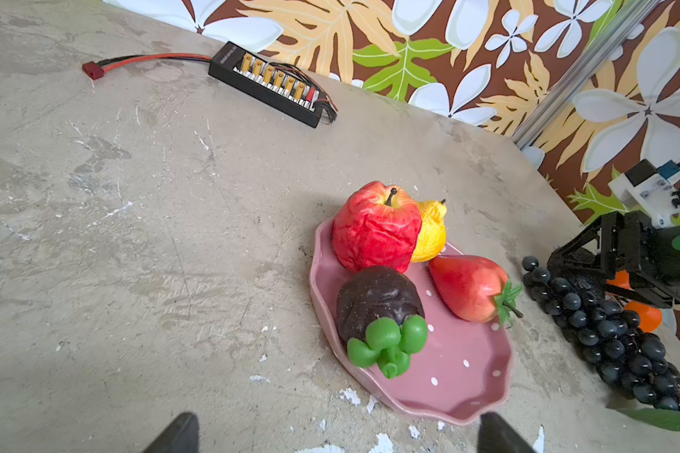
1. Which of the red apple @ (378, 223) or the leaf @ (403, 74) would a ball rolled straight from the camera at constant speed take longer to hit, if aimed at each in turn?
the leaf
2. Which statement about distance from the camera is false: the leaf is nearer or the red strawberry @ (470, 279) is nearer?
the leaf is nearer
